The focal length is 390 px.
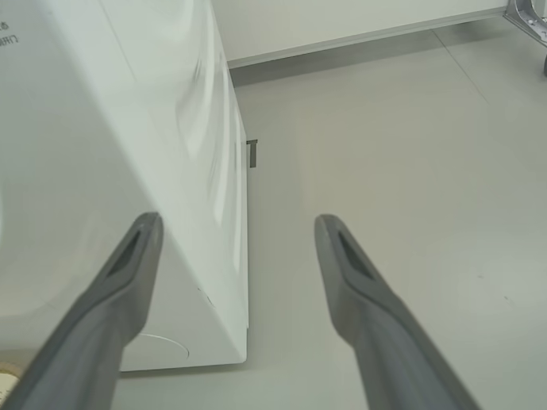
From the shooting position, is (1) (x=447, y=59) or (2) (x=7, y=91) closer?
(2) (x=7, y=91)

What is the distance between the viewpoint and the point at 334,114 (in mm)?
728

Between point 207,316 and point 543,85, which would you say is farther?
point 543,85

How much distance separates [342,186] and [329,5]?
33.8cm

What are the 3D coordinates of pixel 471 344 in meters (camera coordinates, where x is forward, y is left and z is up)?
(0.441, -0.204, -0.145)

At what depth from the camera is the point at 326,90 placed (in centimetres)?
78.5

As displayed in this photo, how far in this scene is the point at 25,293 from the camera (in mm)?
291

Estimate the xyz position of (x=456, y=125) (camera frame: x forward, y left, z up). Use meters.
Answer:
(0.665, -0.289, 0.129)

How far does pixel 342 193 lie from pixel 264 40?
1.104ft

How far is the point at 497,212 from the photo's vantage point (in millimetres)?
546

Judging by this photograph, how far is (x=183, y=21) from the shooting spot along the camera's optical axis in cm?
34.2

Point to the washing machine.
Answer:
[72, 102]

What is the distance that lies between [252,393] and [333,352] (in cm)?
9.8

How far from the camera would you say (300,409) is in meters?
0.412

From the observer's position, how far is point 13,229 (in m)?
0.233

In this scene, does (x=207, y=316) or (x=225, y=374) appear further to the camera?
(x=225, y=374)

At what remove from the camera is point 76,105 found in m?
0.173

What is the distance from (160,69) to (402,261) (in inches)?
15.05
